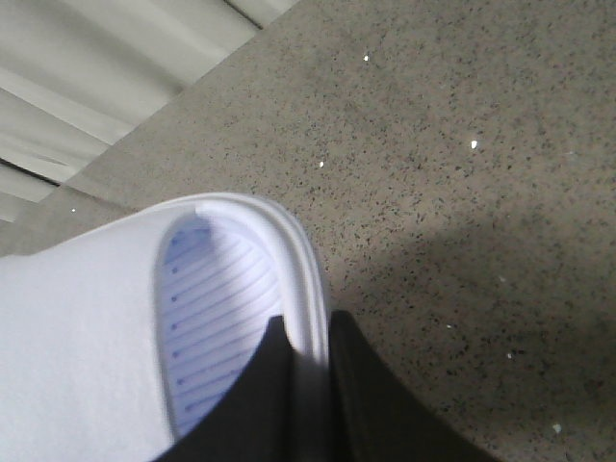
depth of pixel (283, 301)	10.5 cm.
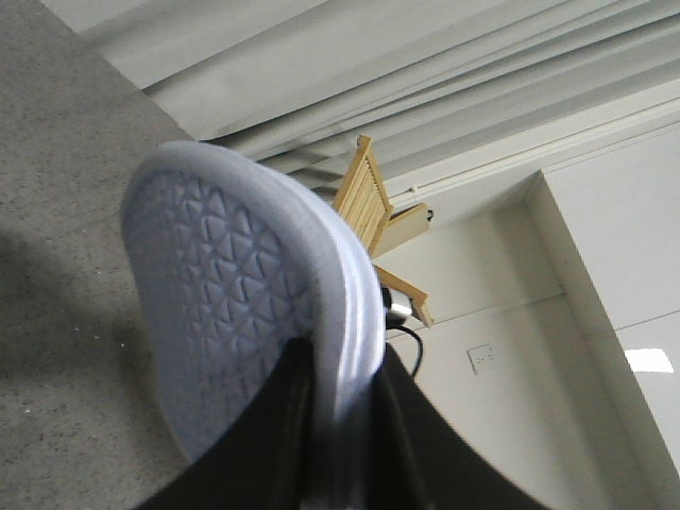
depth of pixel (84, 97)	55.2 cm.
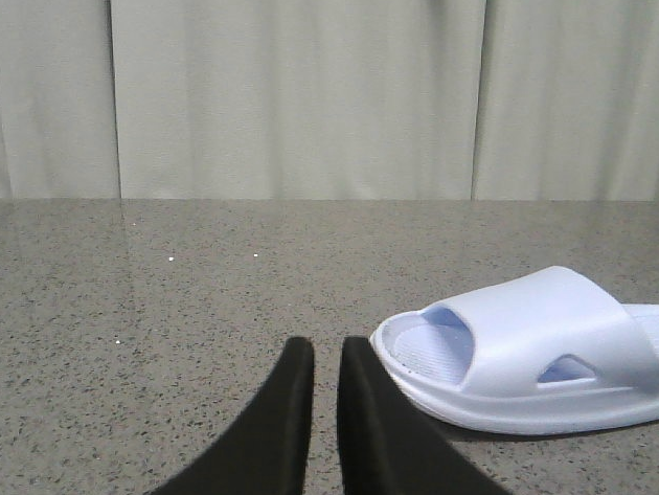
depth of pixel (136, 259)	44.5 cm.
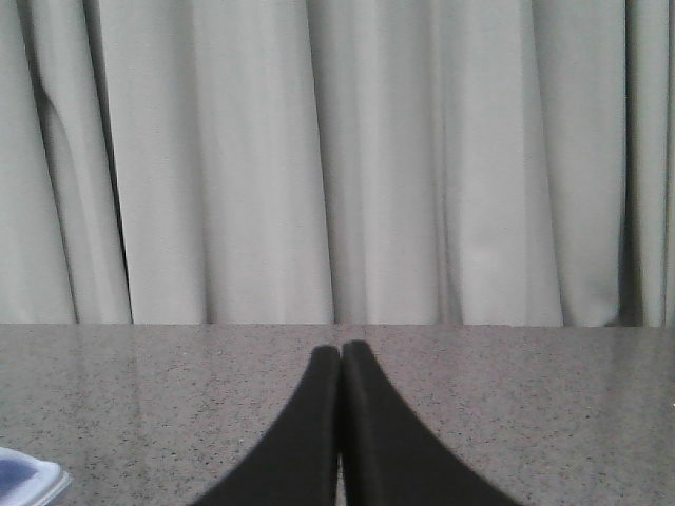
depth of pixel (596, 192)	65.1 cm.
